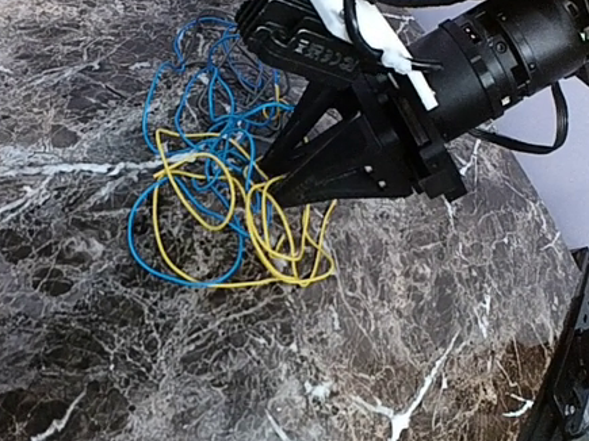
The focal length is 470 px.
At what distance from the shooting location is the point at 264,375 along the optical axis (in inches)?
9.50

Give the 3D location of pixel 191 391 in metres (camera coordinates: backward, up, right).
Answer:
(-0.215, -0.085, -0.049)

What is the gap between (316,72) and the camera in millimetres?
185

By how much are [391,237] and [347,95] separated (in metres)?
0.142

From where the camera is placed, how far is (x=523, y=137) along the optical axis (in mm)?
618

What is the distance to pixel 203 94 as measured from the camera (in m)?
0.303

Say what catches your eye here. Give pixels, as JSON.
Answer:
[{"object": "cables", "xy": [214, 191]}]

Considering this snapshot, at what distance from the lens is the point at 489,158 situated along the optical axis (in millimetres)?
509

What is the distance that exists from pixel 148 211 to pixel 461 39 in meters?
0.188

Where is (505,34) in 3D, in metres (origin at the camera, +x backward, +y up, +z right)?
(-0.204, 0.091, 0.107)

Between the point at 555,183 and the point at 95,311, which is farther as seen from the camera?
the point at 555,183

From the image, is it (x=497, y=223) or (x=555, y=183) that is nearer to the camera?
(x=497, y=223)

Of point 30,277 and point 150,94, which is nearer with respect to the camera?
point 30,277

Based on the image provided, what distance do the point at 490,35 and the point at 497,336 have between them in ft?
0.878

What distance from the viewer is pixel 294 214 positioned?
11.84 inches

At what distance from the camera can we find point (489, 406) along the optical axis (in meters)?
0.336

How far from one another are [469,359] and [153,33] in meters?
0.343

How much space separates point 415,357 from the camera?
1.016 ft
